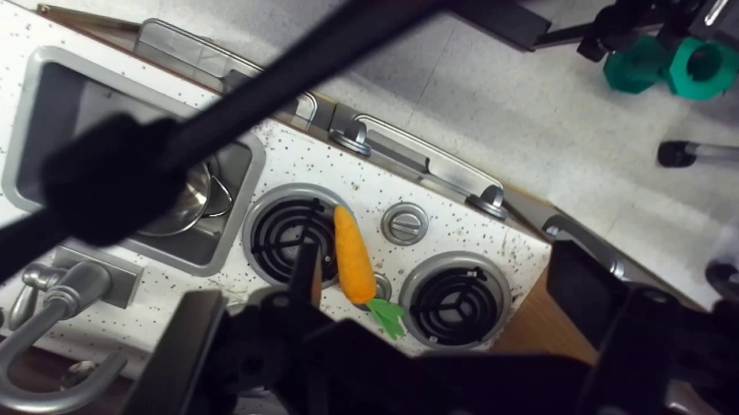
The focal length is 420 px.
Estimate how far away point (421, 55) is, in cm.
95.9
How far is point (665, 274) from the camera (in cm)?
113.7
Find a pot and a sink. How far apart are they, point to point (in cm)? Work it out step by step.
Pot: at (194, 205), depth: about 47.5 cm
Sink: at (25, 126), depth: about 44.9 cm
Gap in the image plane: about 18.7 cm
Depth gap = 47.5 - 44.9 = 2.6 cm
Distance = sqrt(gap in the image plane^2 + depth gap^2) = sqrt(18.7^2 + 2.6^2) = 18.9 cm
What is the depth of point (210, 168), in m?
0.469
